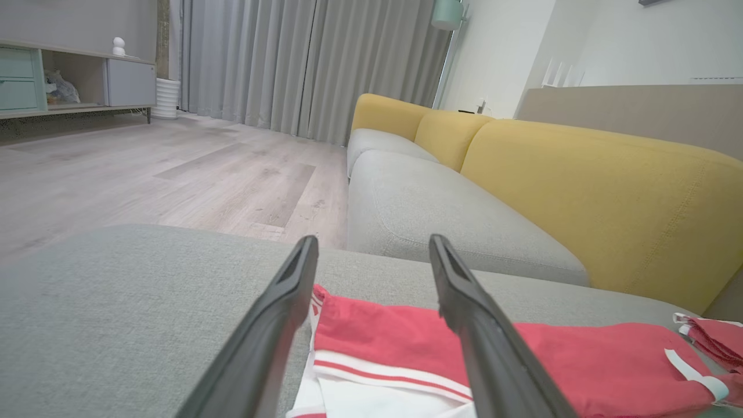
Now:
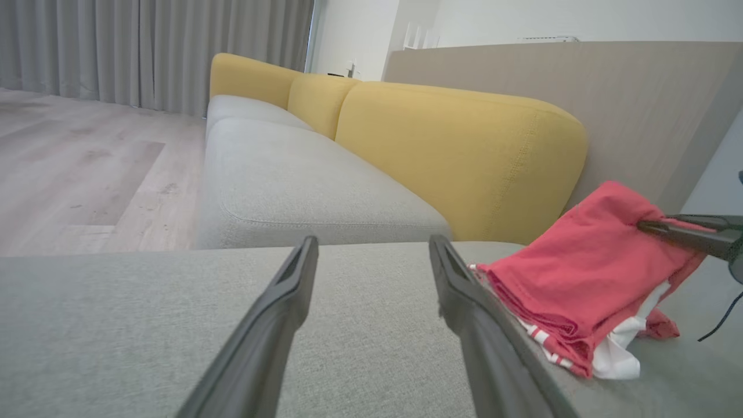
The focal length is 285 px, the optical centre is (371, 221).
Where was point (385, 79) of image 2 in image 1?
[519, 116]
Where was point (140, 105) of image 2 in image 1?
[297, 134]
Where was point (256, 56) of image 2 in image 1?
[392, 94]
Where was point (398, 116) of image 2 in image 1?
[534, 156]
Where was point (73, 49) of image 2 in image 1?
[258, 90]
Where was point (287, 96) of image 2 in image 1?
[416, 130]
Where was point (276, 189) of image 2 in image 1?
[423, 216]
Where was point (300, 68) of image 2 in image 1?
[429, 104]
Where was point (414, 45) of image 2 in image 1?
[554, 83]
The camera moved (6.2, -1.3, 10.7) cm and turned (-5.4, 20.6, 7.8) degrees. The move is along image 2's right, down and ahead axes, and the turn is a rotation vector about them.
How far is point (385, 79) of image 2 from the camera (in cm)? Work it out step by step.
Same point in image 1: (519, 116)
Lens distortion: small
Without the rotation = (519, 116) rotated by (5.4, -20.6, -7.8) degrees = (393, 85)
Disparity in x = 393 - 385 = 8 px, too small to triangulate
Estimated depth ≈ 172.8 cm
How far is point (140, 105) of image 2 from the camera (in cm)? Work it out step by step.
Same point in image 1: (297, 134)
Lens distortion: too large to triangulate
Estimated depth ≈ 272.8 cm
